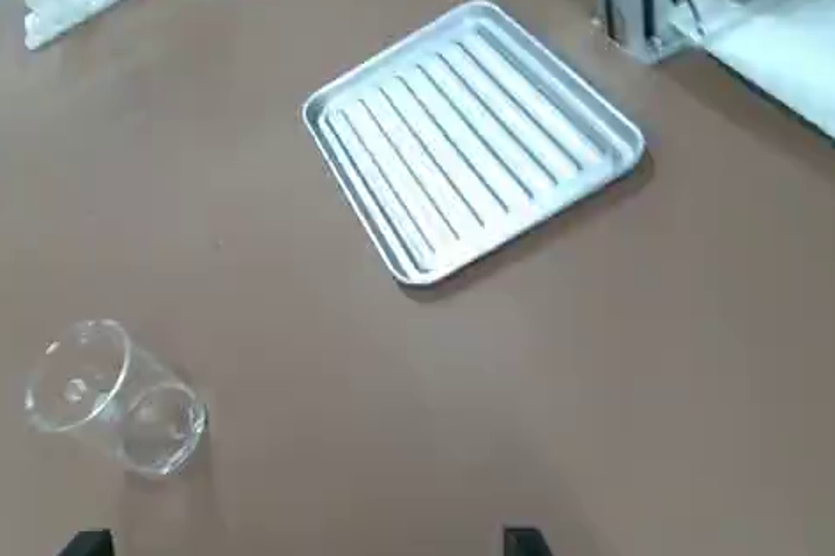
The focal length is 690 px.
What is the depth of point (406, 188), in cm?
54.0
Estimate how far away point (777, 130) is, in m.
0.45
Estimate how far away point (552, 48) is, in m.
0.57
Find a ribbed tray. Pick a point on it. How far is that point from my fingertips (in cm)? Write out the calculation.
Where the fingertips would meet: at (315, 533), depth ≈ 15.6 cm
Ribbed tray: at (474, 146), depth ≈ 53.8 cm
Forward = object depth − fingertip depth = 53.8 − 15.6 = 38.2 cm
Right of the fingertips ≈ 10.5 cm
Down from the fingertips ≈ -17.0 cm
Total distance = √(forward² + right² + down²) = √(38.2² + 10.5² + (-17.0)²) = 43.1 cm
